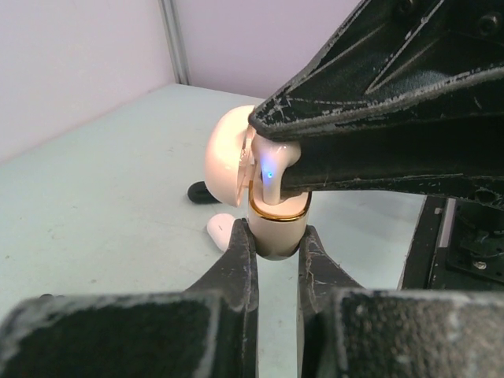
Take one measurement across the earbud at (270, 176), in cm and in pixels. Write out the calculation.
Real size: about 2.1 cm
Opposite edges: (265, 203), (277, 142)
Size in the image = sqrt((277 - 265)^2 + (203 - 142)^2) = 62 px
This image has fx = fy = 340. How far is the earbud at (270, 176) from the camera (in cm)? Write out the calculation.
Distance = focal length * real size / size in the image = 340 * 2.1 / 62 = 11.5 cm
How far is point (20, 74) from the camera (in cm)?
60.0
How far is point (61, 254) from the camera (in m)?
0.428
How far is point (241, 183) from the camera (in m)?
0.111
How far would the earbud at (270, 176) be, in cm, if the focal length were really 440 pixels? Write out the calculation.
Distance = focal length * real size / size in the image = 440 * 2.1 / 62 = 14.9 cm
